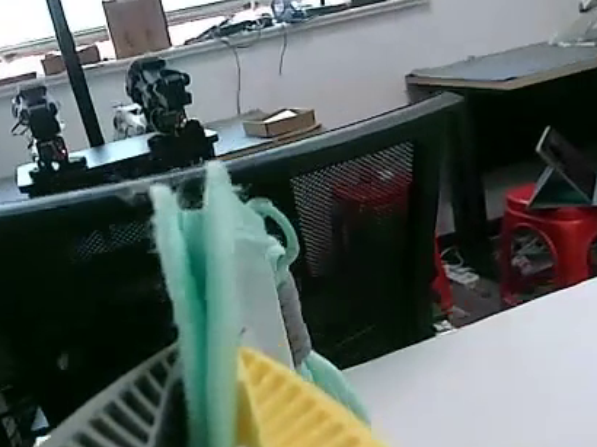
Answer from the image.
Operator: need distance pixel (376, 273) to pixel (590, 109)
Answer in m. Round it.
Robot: 1.9
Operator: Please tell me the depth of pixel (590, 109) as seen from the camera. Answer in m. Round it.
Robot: 2.3
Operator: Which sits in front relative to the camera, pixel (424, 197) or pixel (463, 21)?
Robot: pixel (424, 197)
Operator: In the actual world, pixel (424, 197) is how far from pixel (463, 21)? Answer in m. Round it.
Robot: 2.0
